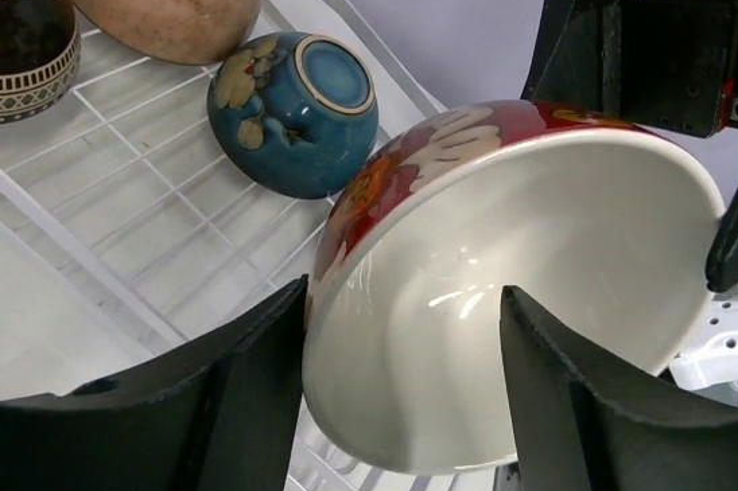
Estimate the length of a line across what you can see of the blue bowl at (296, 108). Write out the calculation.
Real span ≈ 11.1 cm
Edges: (240, 168), (354, 54)
Apparent span = √((354 − 240)² + (168 − 54)²) = 161 px
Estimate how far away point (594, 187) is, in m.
0.138
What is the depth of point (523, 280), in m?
0.172
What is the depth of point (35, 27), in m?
0.254
